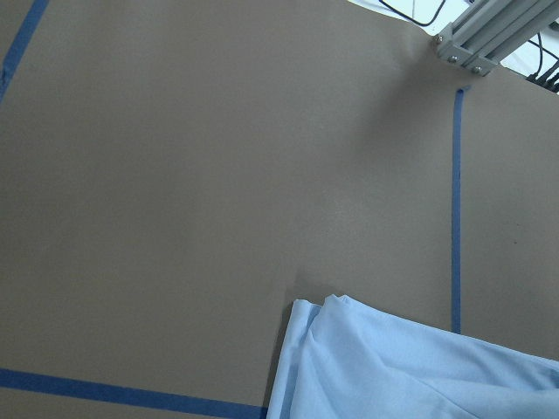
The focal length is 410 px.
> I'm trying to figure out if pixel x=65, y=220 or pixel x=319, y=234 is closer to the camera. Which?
pixel x=65, y=220
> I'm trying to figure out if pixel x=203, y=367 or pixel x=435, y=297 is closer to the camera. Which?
pixel x=203, y=367
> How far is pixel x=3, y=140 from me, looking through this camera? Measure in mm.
281 mm
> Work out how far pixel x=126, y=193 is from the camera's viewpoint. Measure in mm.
298 mm
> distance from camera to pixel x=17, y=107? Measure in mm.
290 mm
